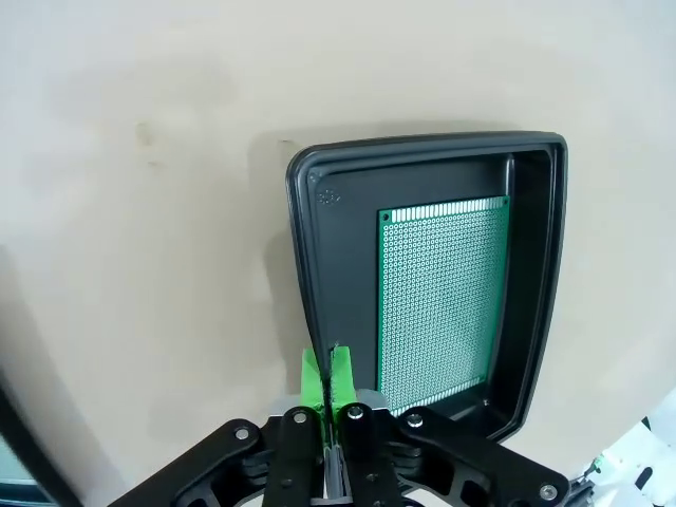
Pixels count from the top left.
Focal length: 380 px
[request] Need the farther of point (456,194) and point (43,96) from the camera. Reply in plain English.
[reply] Probably point (456,194).
[request] Estimate the camera's range to the tray at (307,243). Reply in plain English.
[reply] 12.2 cm or so.
[request] What is the distance between the camera and point (67,484)? Reply in plain English.
[reply] The camera is 16.5 cm from point (67,484).
[request] Estimate how far the tray at (307,243) lies from point (88,85) in the physical scene. Reply in plain English.
[reply] approx 10.9 cm
[request] Of point (115,396) and point (304,55), which is a longer way from the camera? Reply in plain English.
[reply] point (115,396)
[request] depth check: point (88,85) vs point (480,296), which is farther
Reply in plain English.
[reply] Point (480,296) is the farther one.
[request] What is the distance between point (480,296) and point (67,484), measured point to point? Reply in plain English.
[reply] I get 27.3 cm.
